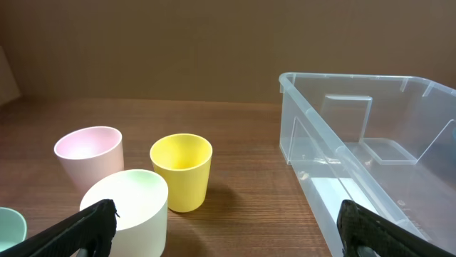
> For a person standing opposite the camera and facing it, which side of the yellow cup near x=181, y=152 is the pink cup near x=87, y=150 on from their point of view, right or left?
Right
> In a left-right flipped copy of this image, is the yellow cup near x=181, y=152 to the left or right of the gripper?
Right
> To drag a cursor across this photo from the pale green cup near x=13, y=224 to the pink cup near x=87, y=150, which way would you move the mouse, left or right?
Right
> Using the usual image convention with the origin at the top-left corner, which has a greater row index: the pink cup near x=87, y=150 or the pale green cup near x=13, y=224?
The pale green cup
